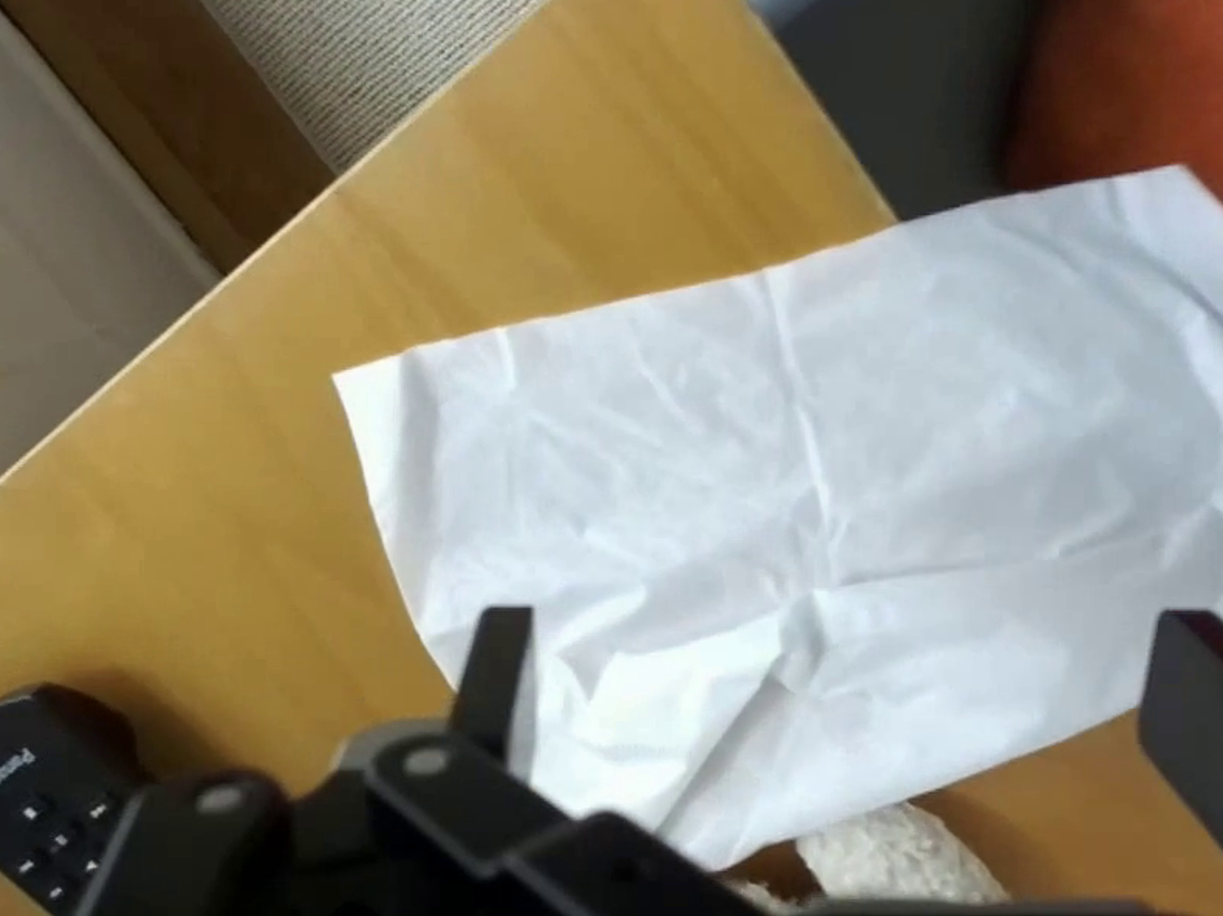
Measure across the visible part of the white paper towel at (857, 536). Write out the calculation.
True size ≈ 12.1 cm
Edge pixels: (788, 264), (923, 792)
Size in the image = √((923 − 788)² + (792 − 264)²) = 545 px
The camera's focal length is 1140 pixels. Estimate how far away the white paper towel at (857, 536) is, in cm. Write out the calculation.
Distance = focal length × true size ÷ size in the image = 1140 × 12.1 ÷ 545 = 25.3 cm
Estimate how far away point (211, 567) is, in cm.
28.2
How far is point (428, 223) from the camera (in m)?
0.246
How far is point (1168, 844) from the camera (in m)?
0.288
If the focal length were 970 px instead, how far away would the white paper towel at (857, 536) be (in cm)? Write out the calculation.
Distance = focal length × true size ÷ size in the image = 970 × 12.1 ÷ 545 = 21.5 cm
